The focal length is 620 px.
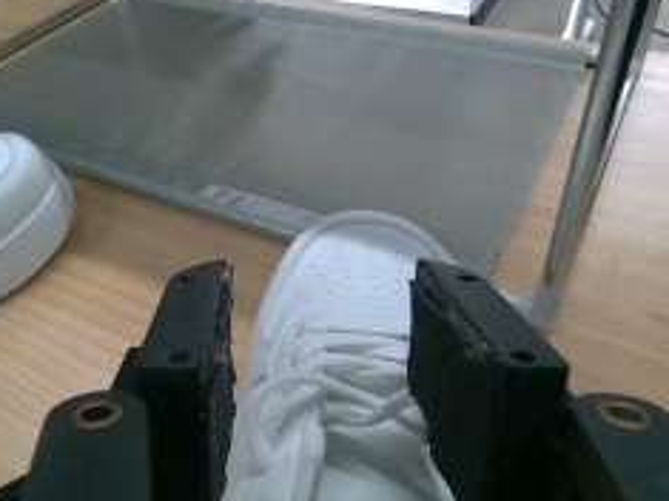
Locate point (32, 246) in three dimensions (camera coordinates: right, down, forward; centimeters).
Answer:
(-15.5, -0.2, 30.4)

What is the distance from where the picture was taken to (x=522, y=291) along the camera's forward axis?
0.304m

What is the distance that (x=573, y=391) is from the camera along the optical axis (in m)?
0.265

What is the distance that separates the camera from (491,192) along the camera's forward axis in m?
0.359

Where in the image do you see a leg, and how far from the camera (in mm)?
[590, 106], 217 mm

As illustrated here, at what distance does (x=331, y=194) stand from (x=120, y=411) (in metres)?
0.299

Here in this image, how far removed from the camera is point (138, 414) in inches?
2.59

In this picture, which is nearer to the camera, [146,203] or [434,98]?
[146,203]

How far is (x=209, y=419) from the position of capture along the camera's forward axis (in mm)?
74

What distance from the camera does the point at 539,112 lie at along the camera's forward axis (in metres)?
0.417

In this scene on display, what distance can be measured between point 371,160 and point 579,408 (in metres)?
0.319

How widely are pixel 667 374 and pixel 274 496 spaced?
0.204m

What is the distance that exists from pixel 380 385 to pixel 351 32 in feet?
1.299

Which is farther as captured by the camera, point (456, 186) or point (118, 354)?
point (456, 186)

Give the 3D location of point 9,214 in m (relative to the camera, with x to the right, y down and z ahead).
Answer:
(-0.161, -0.018, 0.292)

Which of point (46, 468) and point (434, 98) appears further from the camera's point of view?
point (434, 98)

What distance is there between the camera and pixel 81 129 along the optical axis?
1.376ft

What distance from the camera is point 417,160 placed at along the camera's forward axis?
15.01 inches
